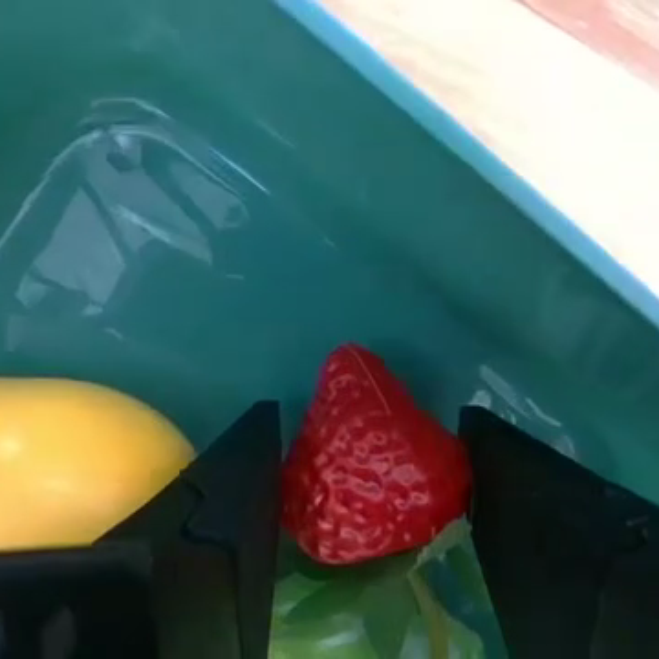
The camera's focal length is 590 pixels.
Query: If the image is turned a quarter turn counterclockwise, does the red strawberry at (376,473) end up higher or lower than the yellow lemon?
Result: higher
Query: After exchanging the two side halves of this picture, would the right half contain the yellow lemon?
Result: yes
